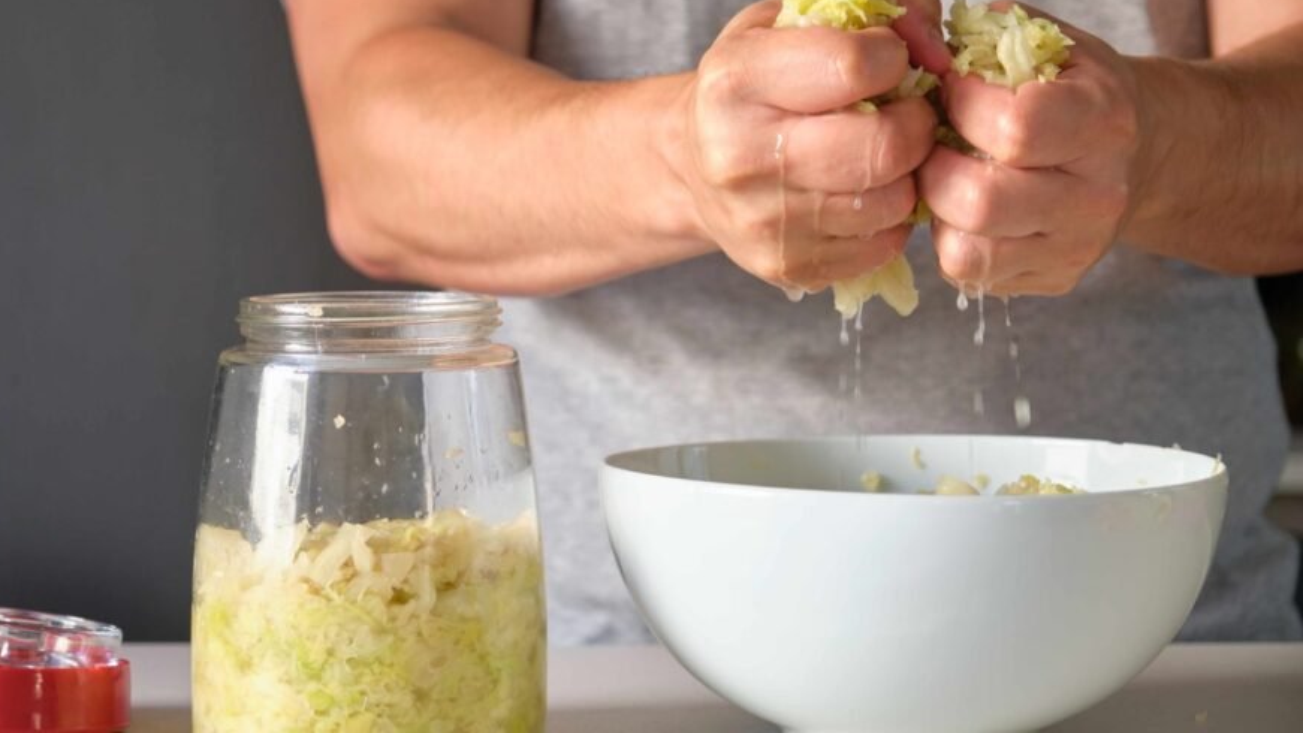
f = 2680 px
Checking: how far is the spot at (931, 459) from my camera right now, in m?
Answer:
About 1.205 metres.
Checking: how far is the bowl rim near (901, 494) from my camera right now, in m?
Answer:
About 1.090 metres.
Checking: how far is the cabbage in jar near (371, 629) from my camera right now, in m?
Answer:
About 1.000 metres.
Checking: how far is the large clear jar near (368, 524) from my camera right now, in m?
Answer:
About 1.023 metres.
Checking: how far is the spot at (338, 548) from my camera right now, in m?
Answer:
About 1.008 metres.
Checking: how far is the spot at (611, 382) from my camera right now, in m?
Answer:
About 1.522 metres.
